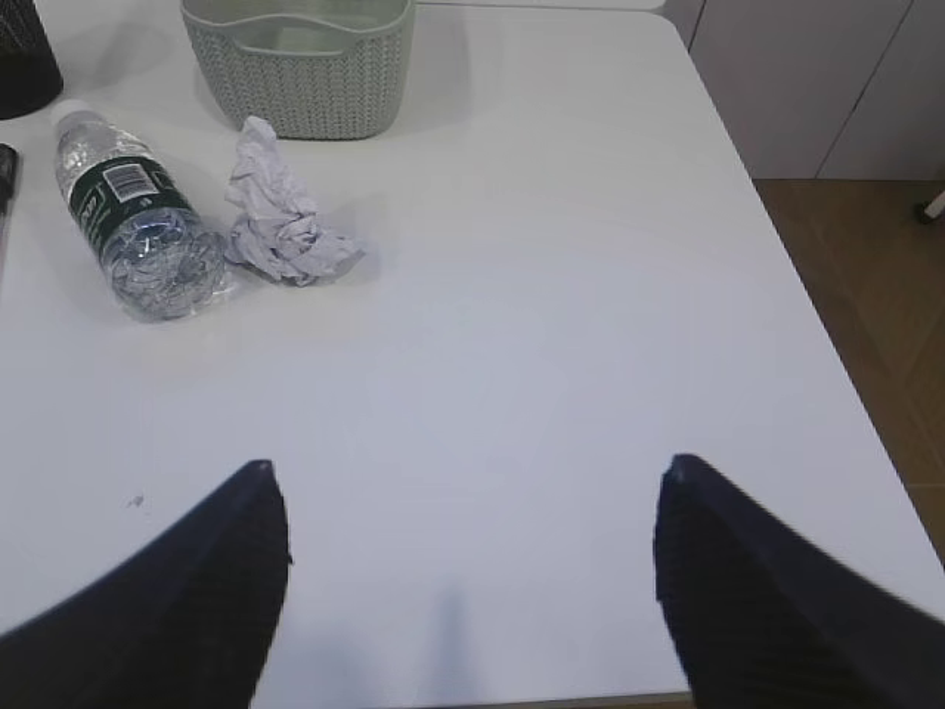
Input: by how far is the green basket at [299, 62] above or below the gripper axis in the wrist cam image
Give it in m.
Output: up: 0.034 m
Input: gripper pushed 0.9 m where it points... still short of the green basket?
Output: no
Input: right of the claw: the crumpled waste paper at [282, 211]?
Output: no
Input: fingertips to the crumpled waste paper, forward component along the approach axis only? Give it in m.
Output: 0.295 m
Input: If the gripper were to line up with the green basket, would it shift left or right?
Output: left
